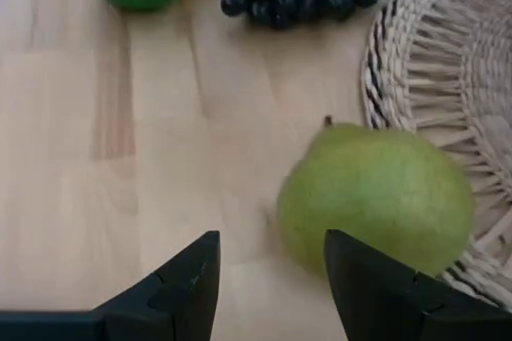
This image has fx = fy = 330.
A crop window starts centred on the image; to bring it closer to the green pear seen at (376, 185), should it slide right or left? right
If you stood opposite the camera facing the lens, which side is the green pear seen at (376, 185) on, right or left? left
